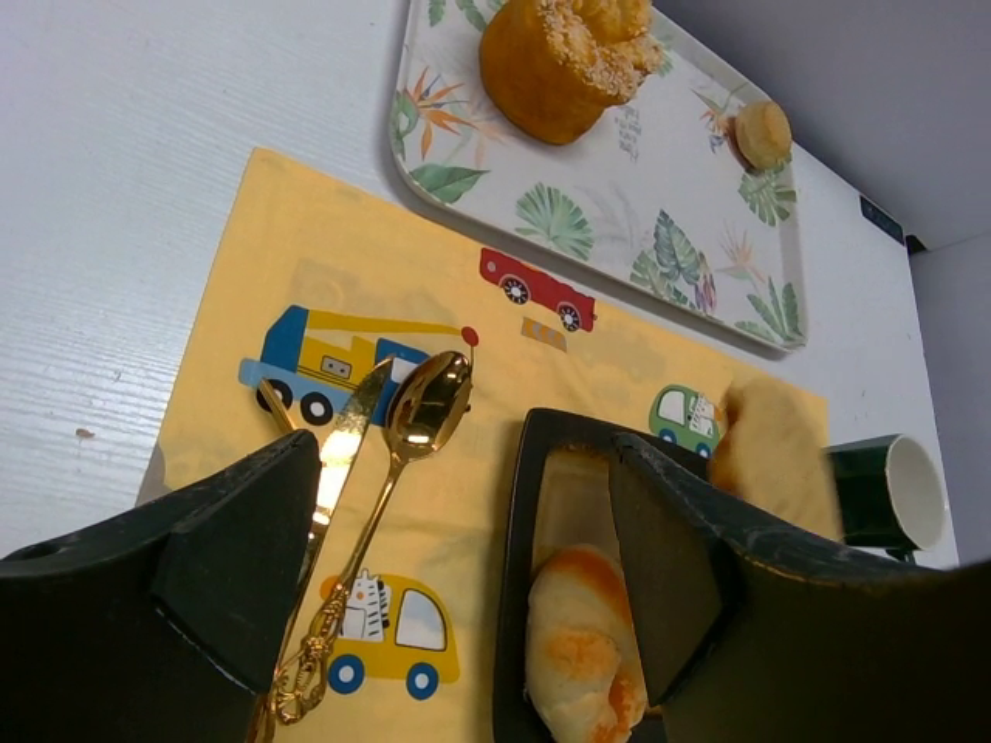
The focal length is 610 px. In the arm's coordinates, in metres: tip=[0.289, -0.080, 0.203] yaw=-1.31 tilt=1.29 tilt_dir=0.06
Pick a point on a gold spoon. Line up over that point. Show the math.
Gold spoon: at (428, 406)
Where the gripper would land: (259, 518)
Offset right in the image ≈ 0.076 m
Offset up in the image ≈ 0.064 m
Image right, in the arm's axes = (cos(yaw), sin(yaw)) = (cos(-1.31), sin(-1.31)) = (0.258, -0.966)
Image up, in the arm's axes = (-sin(yaw), cos(yaw)) = (0.966, 0.258)
Move = offset right × image right + offset up × image up = 0.076 × (0.258, -0.966) + 0.064 × (0.966, 0.258) = (0.081, -0.057) m
New position = tip + move = (0.289, -0.080) + (0.081, -0.057) = (0.370, -0.137) m
Distance to move = √(0.081² + (-0.057)²) = 0.099 m
Lined up to begin with (within 0.02 m)? 0.099 ≥ 0.02, so no
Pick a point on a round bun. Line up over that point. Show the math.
Round bun: at (562, 61)
Where the gripper would land: (259, 518)
Offset right in the image ≈ 0.132 m
Offset up in the image ≈ 0.292 m
Image right, in the arm's axes = (cos(yaw), sin(yaw)) = (cos(-1.31), sin(-1.31)) = (0.258, -0.966)
Image up, in the arm's axes = (-sin(yaw), cos(yaw)) = (0.966, 0.258)
Move = offset right × image right + offset up × image up = 0.132 × (0.258, -0.966) + 0.292 × (0.966, 0.258) = (0.316, -0.052) m
New position = tip + move = (0.289, -0.080) + (0.316, -0.052) = (0.605, -0.132) m
Distance to move = √(0.316² + (-0.052)²) = 0.320 m
Lined up to begin with (within 0.02 m)? 0.320 ≥ 0.02, so no
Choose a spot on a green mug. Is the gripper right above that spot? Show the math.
Green mug: at (889, 486)
Where the gripper would land: (259, 518)
Offset right in the image ≈ 0.388 m
Offset up in the image ≈ 0.036 m
Image right, in the arm's axes = (cos(yaw), sin(yaw)) = (cos(-1.31), sin(-1.31)) = (0.258, -0.966)
Image up, in the arm's axes = (-sin(yaw), cos(yaw)) = (0.966, 0.258)
Move = offset right × image right + offset up × image up = 0.388 × (0.258, -0.966) + 0.036 × (0.966, 0.258) = (0.135, -0.366) m
New position = tip + move = (0.289, -0.080) + (0.135, -0.366) = (0.424, -0.446) m
Distance to move = √(0.135² + (-0.366)²) = 0.390 m
Lined up (within 0.02 m)? 0.390 ≥ 0.02, so no
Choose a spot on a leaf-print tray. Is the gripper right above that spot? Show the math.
Leaf-print tray: at (652, 202)
Where the gripper would land: (259, 518)
Offset right in the image ≈ 0.287 m
Offset up in the image ≈ 0.284 m
Image right, in the arm's axes = (cos(yaw), sin(yaw)) = (cos(-1.31), sin(-1.31)) = (0.258, -0.966)
Image up, in the arm's axes = (-sin(yaw), cos(yaw)) = (0.966, 0.258)
Move = offset right × image right + offset up × image up = 0.287 × (0.258, -0.966) + 0.284 × (0.966, 0.258) = (0.348, -0.204) m
New position = tip + move = (0.289, -0.080) + (0.348, -0.204) = (0.637, -0.284) m
Distance to move = √(0.348² + (-0.204)²) = 0.403 m
Lined up (within 0.02 m)? 0.403 ≥ 0.02, so no
